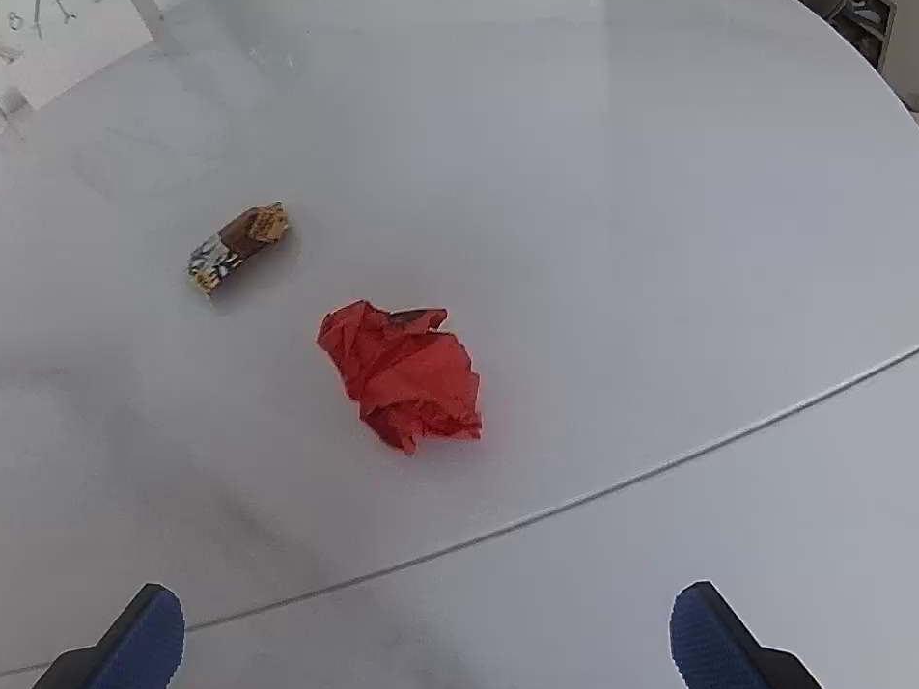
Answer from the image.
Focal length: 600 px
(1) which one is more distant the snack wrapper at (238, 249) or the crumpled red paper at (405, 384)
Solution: snack wrapper
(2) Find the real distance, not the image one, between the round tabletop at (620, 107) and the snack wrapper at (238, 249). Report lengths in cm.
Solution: 24
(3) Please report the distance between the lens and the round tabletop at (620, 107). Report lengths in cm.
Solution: 31
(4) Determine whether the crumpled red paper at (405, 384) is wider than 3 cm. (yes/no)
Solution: yes
